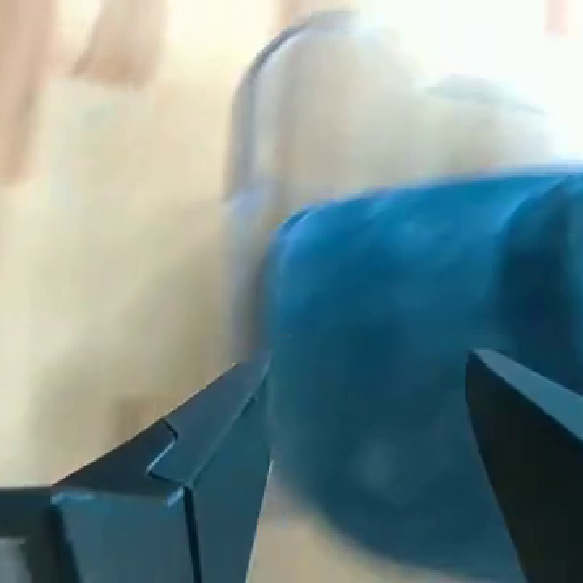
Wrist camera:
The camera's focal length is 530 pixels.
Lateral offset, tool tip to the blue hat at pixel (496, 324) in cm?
3.9 centimetres right
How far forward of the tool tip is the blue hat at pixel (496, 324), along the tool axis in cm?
~5.1 centimetres
